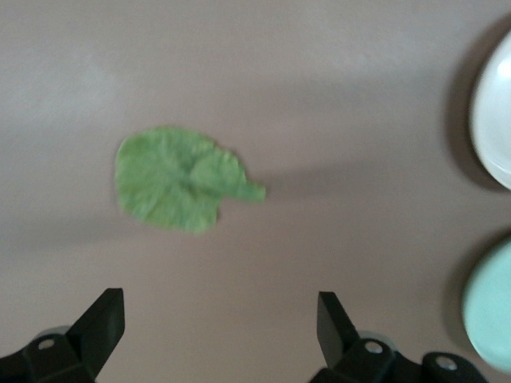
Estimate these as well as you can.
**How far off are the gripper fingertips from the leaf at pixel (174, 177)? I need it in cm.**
18.6

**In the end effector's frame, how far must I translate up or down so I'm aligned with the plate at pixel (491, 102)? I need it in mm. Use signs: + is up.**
129

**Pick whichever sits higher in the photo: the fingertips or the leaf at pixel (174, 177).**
the leaf at pixel (174, 177)

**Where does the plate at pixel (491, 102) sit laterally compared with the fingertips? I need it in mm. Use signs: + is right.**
265

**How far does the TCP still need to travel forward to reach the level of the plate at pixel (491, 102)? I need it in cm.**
18.1

